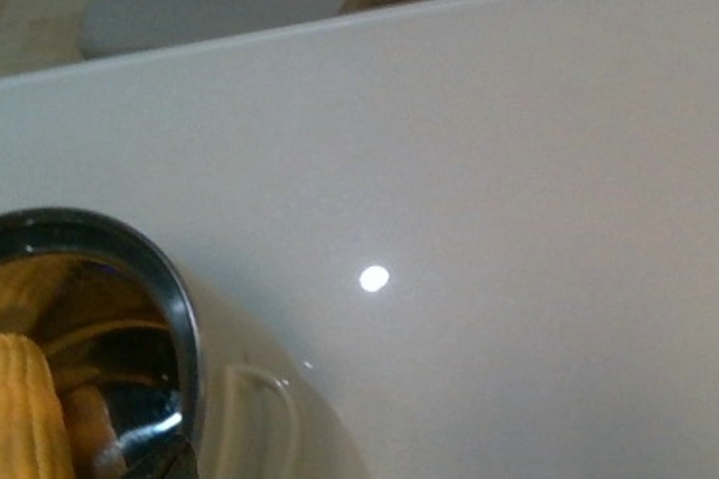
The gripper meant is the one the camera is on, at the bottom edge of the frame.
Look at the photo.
In gripper-forward terms, how far away is the pot near 182,331 from the tips, in centimetres? A rough figure will do.
19 centimeters

In gripper-forward terms, how far away is the corn near 14,460 from the tips, in centimetres? A rough figure will do.
20 centimeters

teleop check: sideways distance from claw to the corn near 14,460, in centimetres? A rough figure will do.
22 centimeters to the left

